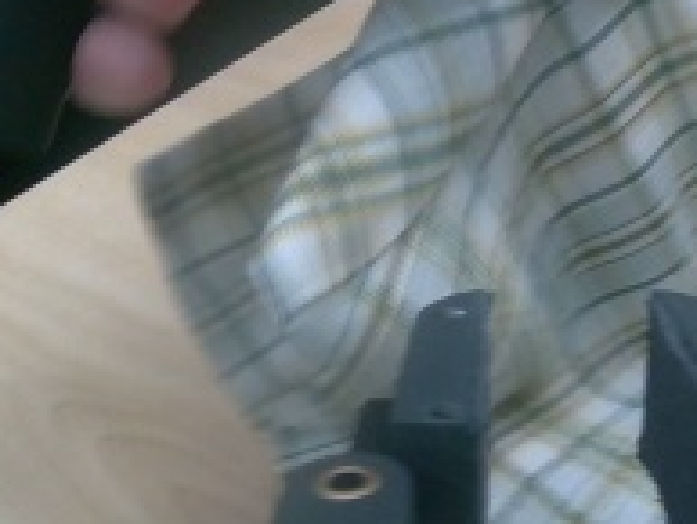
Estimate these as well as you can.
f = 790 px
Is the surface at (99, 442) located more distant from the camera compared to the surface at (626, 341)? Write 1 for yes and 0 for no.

1

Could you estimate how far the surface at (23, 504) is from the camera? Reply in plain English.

Roughly 0.260 m from the viewpoint.

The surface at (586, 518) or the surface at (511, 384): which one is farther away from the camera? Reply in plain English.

The surface at (511, 384).

